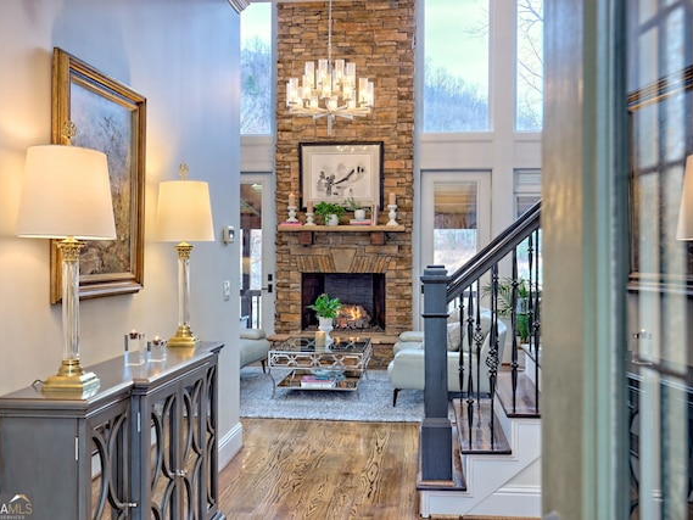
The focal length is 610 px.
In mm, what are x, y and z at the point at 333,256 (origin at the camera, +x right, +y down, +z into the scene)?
(-162, -44, 7332)

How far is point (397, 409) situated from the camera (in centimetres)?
509

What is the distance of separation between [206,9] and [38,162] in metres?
2.10

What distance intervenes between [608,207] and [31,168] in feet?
5.50

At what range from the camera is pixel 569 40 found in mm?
646

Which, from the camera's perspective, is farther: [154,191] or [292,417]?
[292,417]

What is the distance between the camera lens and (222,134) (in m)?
3.83

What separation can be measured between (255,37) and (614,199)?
7594 mm

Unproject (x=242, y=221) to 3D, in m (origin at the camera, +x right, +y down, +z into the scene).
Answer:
(-1.30, -0.49, 7.62)

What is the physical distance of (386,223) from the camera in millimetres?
7149

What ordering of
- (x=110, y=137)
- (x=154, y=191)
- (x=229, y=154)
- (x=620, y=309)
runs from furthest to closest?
(x=229, y=154), (x=154, y=191), (x=110, y=137), (x=620, y=309)

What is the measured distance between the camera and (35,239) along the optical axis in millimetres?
1972

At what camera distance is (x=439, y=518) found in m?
3.04

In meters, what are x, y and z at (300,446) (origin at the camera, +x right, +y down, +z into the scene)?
(-0.32, 1.29, 4.19)

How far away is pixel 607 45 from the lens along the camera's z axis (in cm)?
59

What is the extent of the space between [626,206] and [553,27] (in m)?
0.24

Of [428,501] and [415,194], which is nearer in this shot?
[428,501]

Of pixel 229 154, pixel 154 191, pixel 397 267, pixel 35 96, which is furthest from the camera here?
pixel 397 267

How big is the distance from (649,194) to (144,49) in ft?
8.54

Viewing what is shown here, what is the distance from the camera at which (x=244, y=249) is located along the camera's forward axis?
7.60m

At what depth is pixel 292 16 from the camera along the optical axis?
7.31 meters

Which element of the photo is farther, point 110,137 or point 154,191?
point 154,191

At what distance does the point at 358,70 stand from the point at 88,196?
583 centimetres
